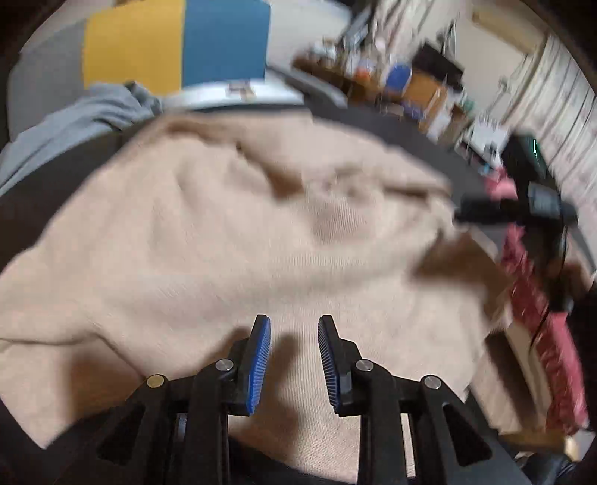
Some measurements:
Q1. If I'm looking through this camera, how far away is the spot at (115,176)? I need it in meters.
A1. 0.182 m

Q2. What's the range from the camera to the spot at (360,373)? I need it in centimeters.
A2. 7.3 cm

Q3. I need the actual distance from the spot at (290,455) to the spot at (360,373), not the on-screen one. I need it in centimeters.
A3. 9.1 cm

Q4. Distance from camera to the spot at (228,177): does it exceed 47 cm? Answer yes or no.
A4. no

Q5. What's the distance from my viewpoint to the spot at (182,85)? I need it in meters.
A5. 0.577 m

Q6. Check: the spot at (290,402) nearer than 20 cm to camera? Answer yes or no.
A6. yes

